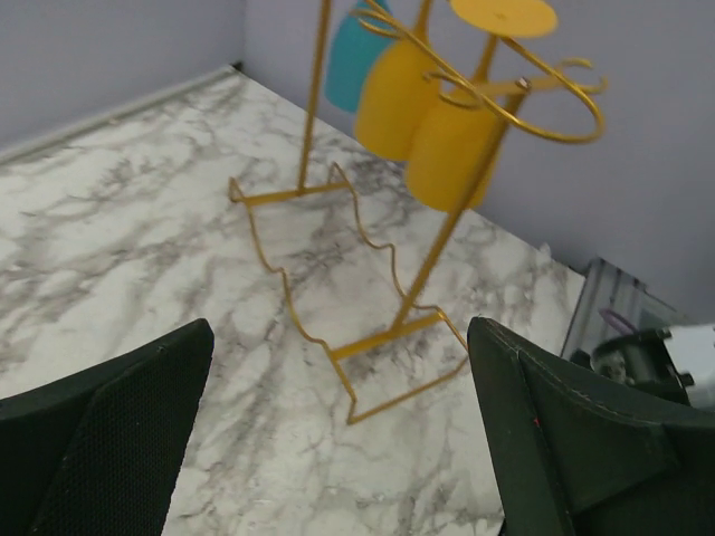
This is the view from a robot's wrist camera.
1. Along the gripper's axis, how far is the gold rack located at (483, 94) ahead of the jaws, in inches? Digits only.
5.7
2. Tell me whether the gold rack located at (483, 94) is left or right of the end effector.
right
